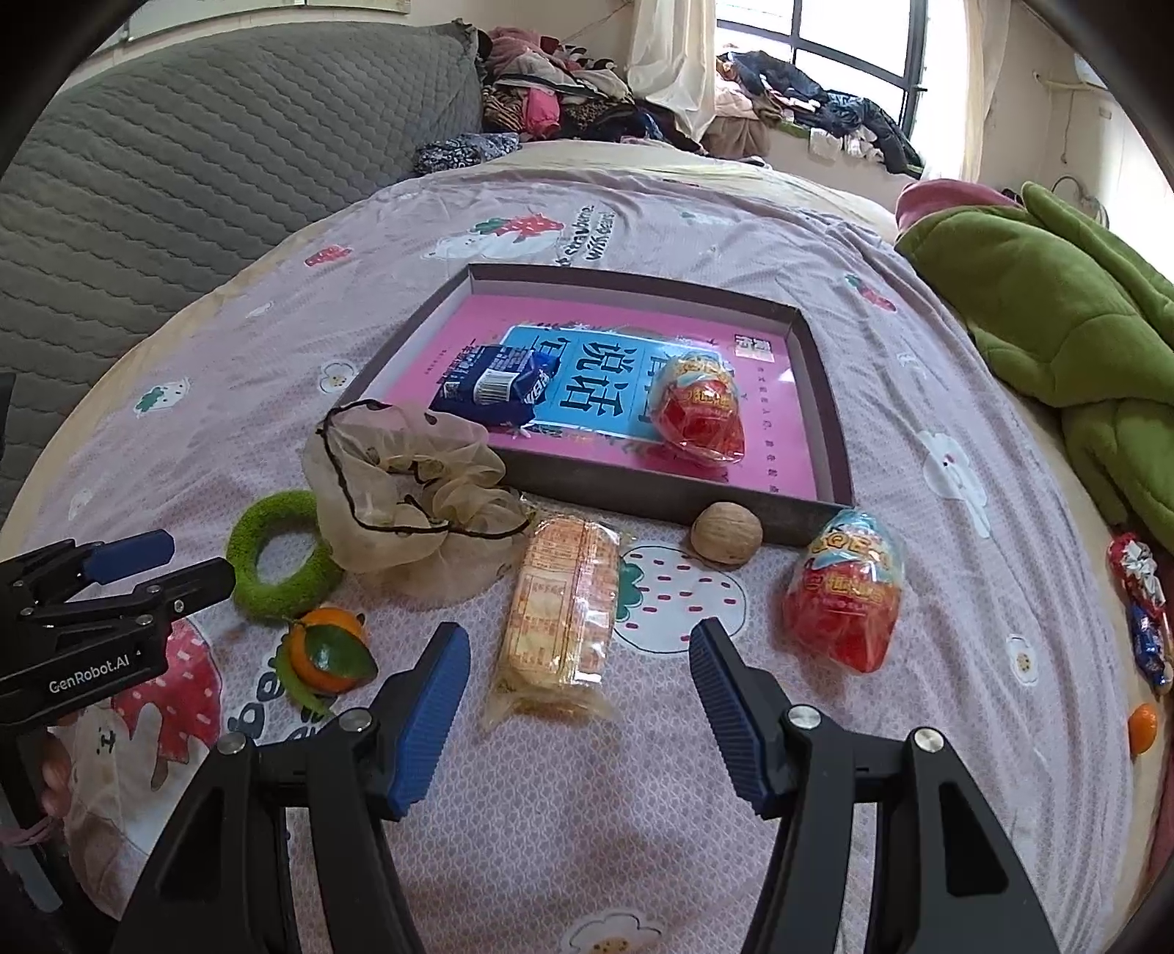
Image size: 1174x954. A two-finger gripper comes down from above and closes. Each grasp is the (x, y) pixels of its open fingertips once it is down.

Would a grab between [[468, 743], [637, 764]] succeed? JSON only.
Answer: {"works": false, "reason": "misses"}

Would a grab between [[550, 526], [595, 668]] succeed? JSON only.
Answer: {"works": false, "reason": "finger_hits_object"}

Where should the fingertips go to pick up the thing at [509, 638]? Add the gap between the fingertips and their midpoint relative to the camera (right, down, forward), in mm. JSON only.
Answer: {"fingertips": [[493, 600], [641, 625]], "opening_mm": 61, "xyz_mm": [-7, 40, 179]}

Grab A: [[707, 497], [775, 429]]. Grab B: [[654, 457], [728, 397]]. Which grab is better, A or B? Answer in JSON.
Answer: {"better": "B", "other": "slips"}

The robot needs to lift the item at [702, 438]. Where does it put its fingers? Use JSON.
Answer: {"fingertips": [[623, 428], [747, 416]]}

